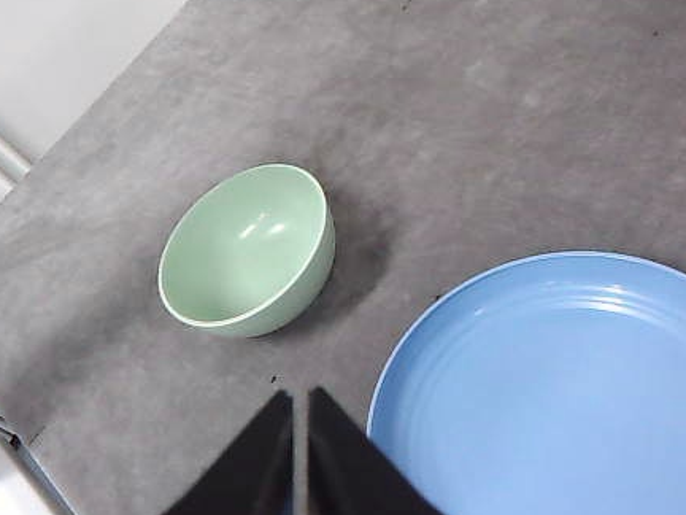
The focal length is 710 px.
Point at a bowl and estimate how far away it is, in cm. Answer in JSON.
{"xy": [246, 250], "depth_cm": 55.9}
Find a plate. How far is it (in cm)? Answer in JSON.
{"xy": [581, 429], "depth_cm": 35.6}
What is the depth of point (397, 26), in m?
0.628
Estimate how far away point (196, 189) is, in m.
0.638
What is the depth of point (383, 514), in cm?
8.2
